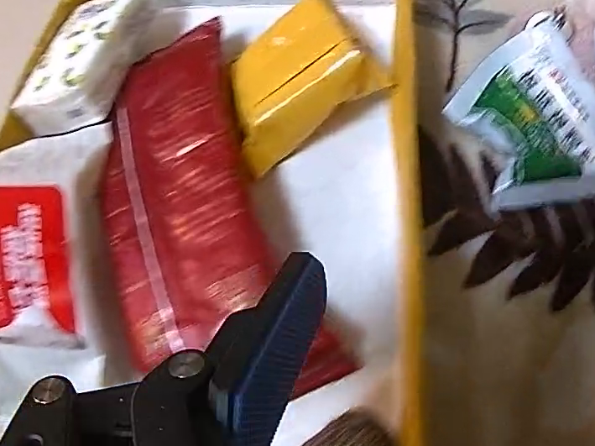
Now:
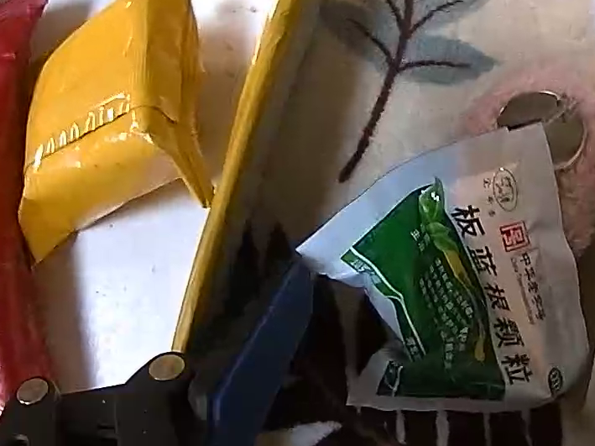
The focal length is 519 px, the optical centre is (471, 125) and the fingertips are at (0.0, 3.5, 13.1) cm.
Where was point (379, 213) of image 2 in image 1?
[480, 87]
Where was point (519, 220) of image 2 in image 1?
[557, 66]
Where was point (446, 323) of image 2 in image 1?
[536, 138]
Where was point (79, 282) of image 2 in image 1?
[285, 195]
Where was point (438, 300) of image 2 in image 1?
[526, 130]
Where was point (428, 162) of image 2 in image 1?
[497, 55]
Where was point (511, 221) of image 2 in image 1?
[553, 67]
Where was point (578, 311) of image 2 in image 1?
out of view
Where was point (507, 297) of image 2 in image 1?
[564, 115]
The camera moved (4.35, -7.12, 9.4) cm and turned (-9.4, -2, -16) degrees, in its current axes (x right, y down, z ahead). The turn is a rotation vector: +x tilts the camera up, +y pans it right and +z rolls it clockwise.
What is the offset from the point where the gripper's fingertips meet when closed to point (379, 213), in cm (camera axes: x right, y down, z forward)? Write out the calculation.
In image 1: (480, 87)
Lens distortion: small
Corrected for the turn = (480, 87) rotated by (9.4, 2, 16) degrees = (521, 7)
Shift in y = 7 - 213 = -206 px
Pixels from centre = 7 - 125 = -118 px
Depth = (focal length * move down - pixels from centre * move ahead) / shift = (519 * (-7.12) - (-118) * 9.4) / (-206) = (-3695.28 - (-1109.2)) / (-206) = -2586.08 / (-206) = 12.6 cm
Right of the camera = (x - centre x) * depth / focal length = (379 - 471) * 12.6 / 519 = -2.2 cm
Down from the camera = (y - centre y) * depth / focal length = (213 - 125) * 12.6 / 519 = 2.1 cm
Offset = (right, down, depth) - fingertips = (-2.2, 2.1, 12.6) - (0.0, 3.5, 13.1) = (-2.2, -1.4, -0.5) cm
Between the fingers? maybe
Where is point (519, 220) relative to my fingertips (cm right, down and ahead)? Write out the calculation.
In image 1: (557, 66)
Lens distortion: small
Corrected for the turn = (557, 66) rotated by (9.4, 2, 16) degrees = (604, 8)
Shift in y = 8 - 220 = -212 px
Pixels from centre = 8 - 125 = -117 px
Depth = (focal length * move down - pixels from centre * move ahead) / shift = (519 * (-7.12) - (-117) * 9.4) / (-212) = (-3695.28 - (-1099.8)) / (-212) = -2595.48 / (-212) = 12.2 cm
Right of the camera = (x - centre x) * depth / focal length = (519 - 471) * 12.2 / 519 = 1.1 cm
Down from the camera = (y - centre y) * depth / focal length = (220 - 125) * 12.2 / 519 = 2.2 cm
Offset = (right, down, depth) - fingertips = (1.1, 2.2, 12.2) - (0.0, 3.5, 13.1) = (1.1, -1.3, -0.9) cm
Between the fingers? maybe
